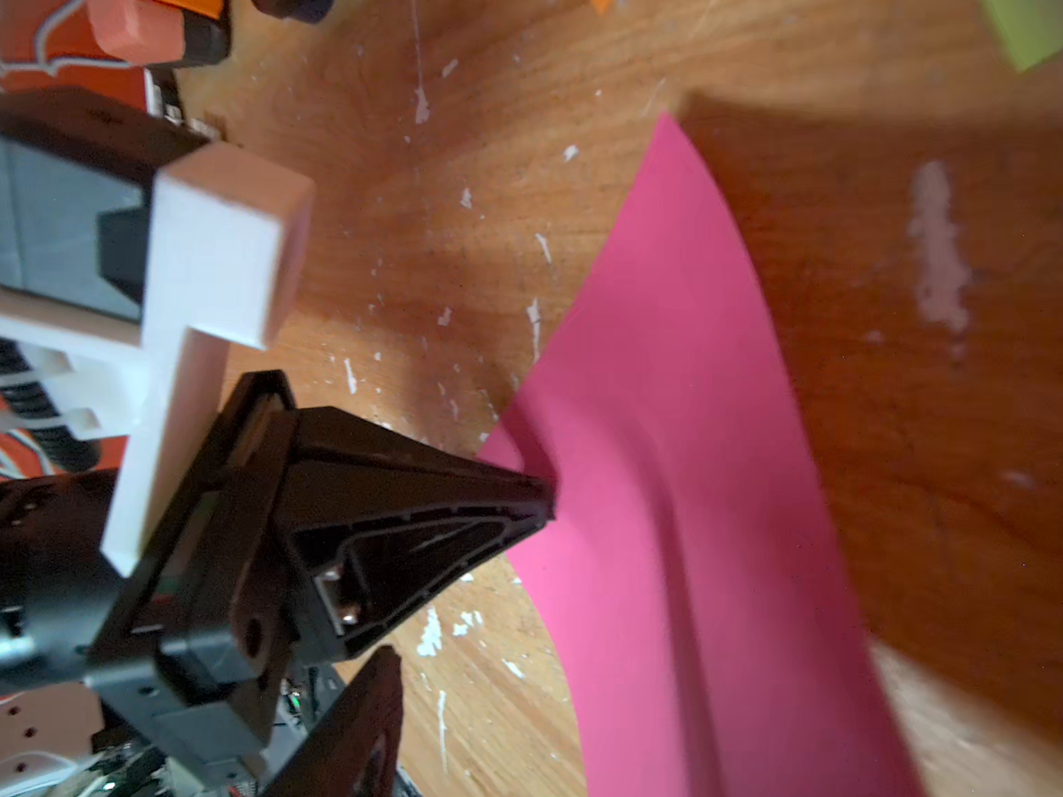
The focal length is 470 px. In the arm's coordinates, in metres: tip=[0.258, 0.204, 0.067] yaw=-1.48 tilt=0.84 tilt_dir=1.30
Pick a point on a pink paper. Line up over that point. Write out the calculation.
Pink paper: at (683, 575)
Where the gripper would land: (661, 578)
Error right in the picture ≈ 0.005 m
Error up in the picture ≈ 0.004 m
Picture right, in the arm's axes = (cos(yaw), sin(yaw)) = (cos(-1.48), sin(-1.48)) = (0.091, -0.996)
Picture up, in the arm's axes = (-sin(yaw), cos(yaw)) = (0.996, 0.091)
Move = error right × picture right + error up × picture up = 0.005 × (0.091, -0.996) + 0.004 × (0.996, 0.091) = (0.004, -0.005) m
Goal = tip + move = (0.258, 0.204) + (0.004, -0.005) = (0.262, 0.199) m
Length of the move = √(0.004² + (-0.005)²) = 0.006 m
Lined up to begin with (within 0.02 m)? 0.006 < 0.02, so yes
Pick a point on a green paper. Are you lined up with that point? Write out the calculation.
Green paper: at (1040, 23)
Where the gripper would land: (661, 578)
Error right in the picture ≈ 0.055 m
Error up in the picture ≈ 0.108 m
Picture right, in the arm's axes = (cos(yaw), sin(yaw)) = (cos(-1.48), sin(-1.48)) = (0.091, -0.996)
Picture up, in the arm's axes = (-sin(yaw), cos(yaw)) = (0.996, 0.091)
Move = error right × picture right + error up × picture up = 0.055 × (0.091, -0.996) + 0.108 × (0.996, 0.091) = (0.113, -0.045) m
Goal = tip + move = (0.258, 0.204) + (0.113, -0.045) = (0.371, 0.159) m
Length of the move = √(0.113² + (-0.045)²) = 0.122 m
Lined up (within 0.02 m)? 0.122 ≥ 0.02, so no
